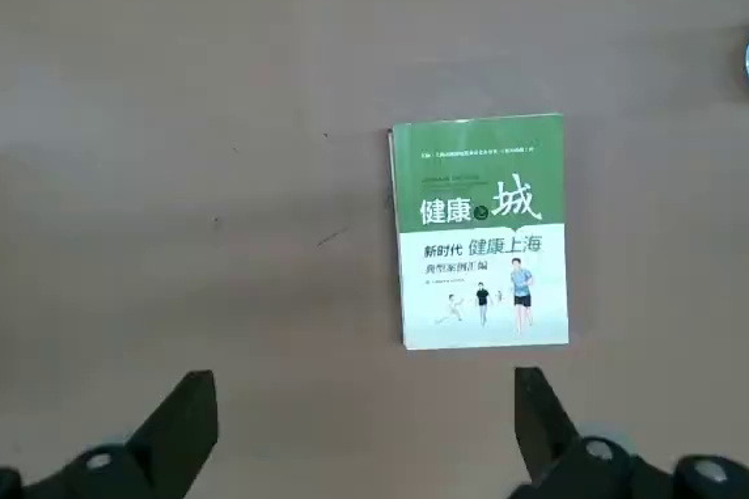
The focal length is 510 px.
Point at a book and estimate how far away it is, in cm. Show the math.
Position in the image: (478, 184)
Edge pixels: (475, 120), (484, 346)
Size in the image = √((484 − 475)² + (346 − 120)²) = 226 px
Actual size ≈ 23.8 cm
Distance from the camera = focal length × actual size / size in the image = 510 × 23.8 / 226 = 53.7 cm
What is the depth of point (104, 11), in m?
0.551
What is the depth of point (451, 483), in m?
0.593
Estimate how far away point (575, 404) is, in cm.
58.5
